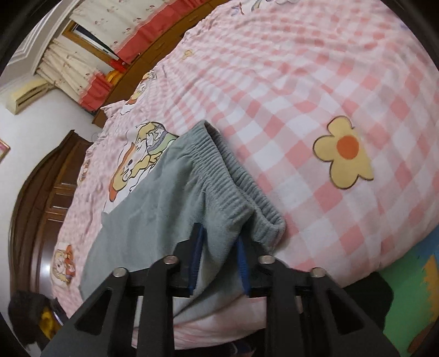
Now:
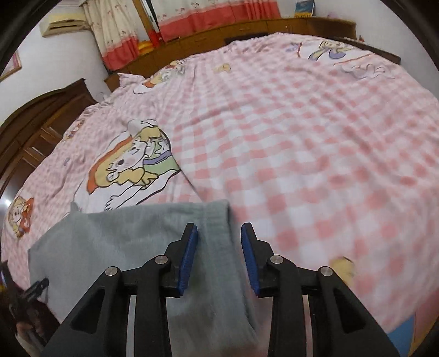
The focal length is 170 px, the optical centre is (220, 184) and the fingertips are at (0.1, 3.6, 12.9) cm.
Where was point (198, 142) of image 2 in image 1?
[185, 111]
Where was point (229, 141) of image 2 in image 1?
[206, 95]
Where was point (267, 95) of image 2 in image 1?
[226, 53]
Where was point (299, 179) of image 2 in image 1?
[268, 85]
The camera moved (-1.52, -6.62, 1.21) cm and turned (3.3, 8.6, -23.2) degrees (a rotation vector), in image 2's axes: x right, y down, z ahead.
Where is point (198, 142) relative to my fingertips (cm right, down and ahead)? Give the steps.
Match in image 1: (185, 111)
Lens distortion: too large to triangulate
Estimated depth ≈ 25.2 cm
Right of the camera ≈ -3.3 cm
Down from the camera ≈ -6.4 cm
From the fingertips = (right, down, depth) - fingertips = (-3.3, -6.4, 25.2) - (0.1, 3.6, 12.9) = (-3.4, -10.0, 12.3) cm
Between the fingers? no
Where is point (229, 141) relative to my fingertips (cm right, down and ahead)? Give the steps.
Match in image 1: (206, 95)
Lens distortion: too large to triangulate
Estimated depth ≈ 22.5 cm
Right of the camera = (x - centre x) * depth / focal length = (229 - 220) * 22.5 / 170 = 1.2 cm
Down from the camera = (y - centre y) * depth / focal length = (141 - 184) * 22.5 / 170 = -5.7 cm
From the fingertips = (right, down, depth) - fingertips = (1.2, -5.7, 22.5) - (0.1, 3.6, 12.9) = (1.1, -9.3, 9.6) cm
Between the fingers? no
